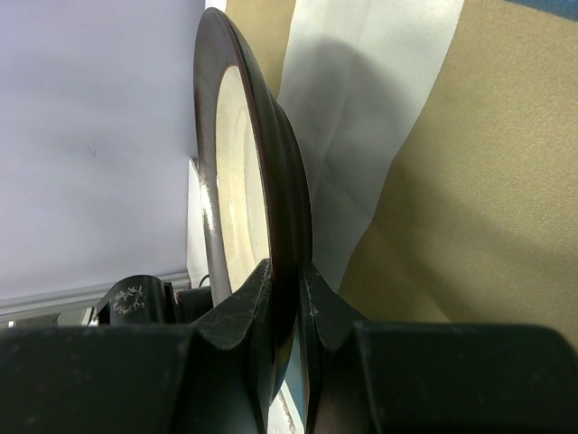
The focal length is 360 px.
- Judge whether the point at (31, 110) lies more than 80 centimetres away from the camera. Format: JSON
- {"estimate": false}
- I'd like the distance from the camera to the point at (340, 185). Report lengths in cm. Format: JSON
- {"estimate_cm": 19.9}
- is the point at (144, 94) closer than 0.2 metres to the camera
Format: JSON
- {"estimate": false}
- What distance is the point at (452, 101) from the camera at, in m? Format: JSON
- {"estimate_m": 0.130}
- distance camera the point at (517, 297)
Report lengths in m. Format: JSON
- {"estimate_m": 0.114}
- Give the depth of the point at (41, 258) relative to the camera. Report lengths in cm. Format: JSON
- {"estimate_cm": 64.2}
